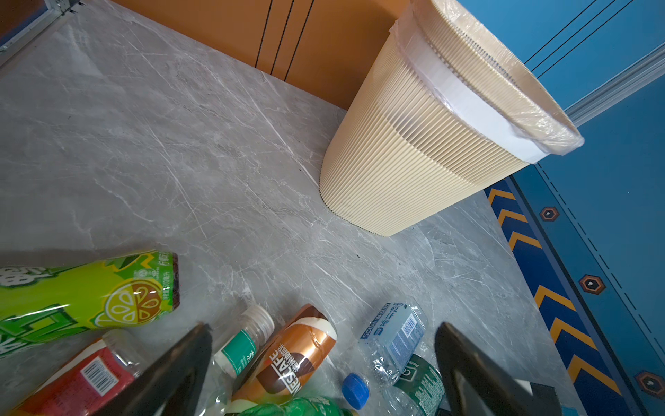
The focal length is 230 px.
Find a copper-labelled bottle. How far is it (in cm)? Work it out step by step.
Position in the image: (287, 360)
Edges: (263, 353), (304, 385)
Apparent span = sqrt((304 - 263)**2 + (385 - 353)**2) = 52 px
Actual span ~ 5.4 cm
Depth = focal length * actual span / apparent span = 230 * 5.4 / 52 = 23.9 cm
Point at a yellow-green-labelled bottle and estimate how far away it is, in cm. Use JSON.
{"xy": [82, 295], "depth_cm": 19.4}
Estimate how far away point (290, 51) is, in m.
0.534
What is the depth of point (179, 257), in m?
0.293
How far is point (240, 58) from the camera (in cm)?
53.8
